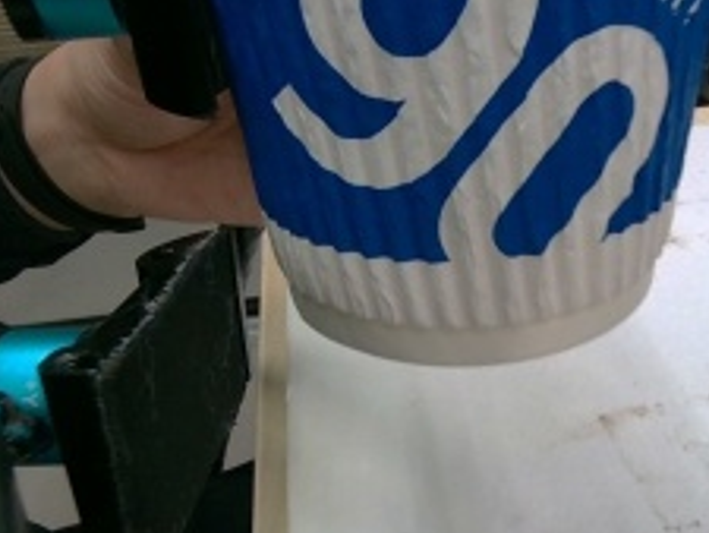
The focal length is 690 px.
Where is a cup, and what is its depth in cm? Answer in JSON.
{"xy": [464, 61], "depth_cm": 6.4}
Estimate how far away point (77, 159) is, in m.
0.22
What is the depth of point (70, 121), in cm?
21.0
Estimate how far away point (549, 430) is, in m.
0.30
